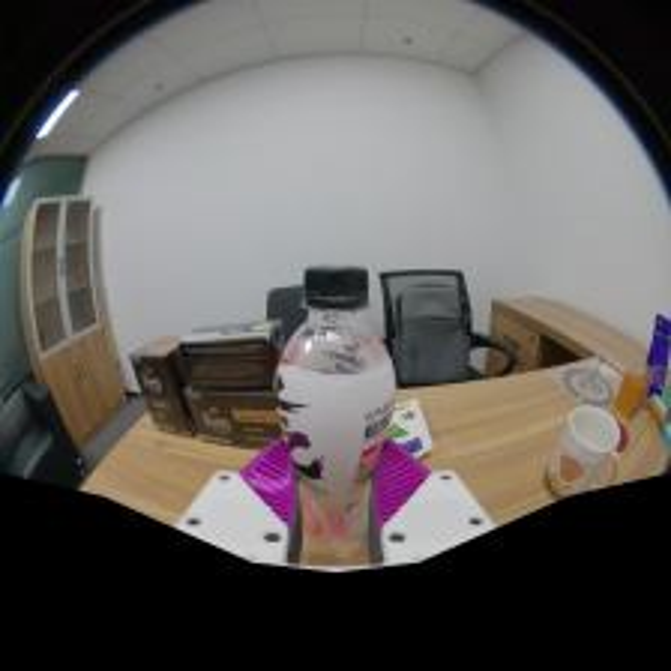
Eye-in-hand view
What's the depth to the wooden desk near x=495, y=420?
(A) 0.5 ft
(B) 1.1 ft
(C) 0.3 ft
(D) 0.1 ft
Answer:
(B) 1.1 ft
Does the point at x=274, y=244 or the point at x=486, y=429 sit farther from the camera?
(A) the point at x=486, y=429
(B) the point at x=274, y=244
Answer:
(B) the point at x=274, y=244
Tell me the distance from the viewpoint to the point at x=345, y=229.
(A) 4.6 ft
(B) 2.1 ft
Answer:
(A) 4.6 ft
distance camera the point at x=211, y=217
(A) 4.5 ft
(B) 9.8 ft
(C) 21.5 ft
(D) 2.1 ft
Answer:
(A) 4.5 ft
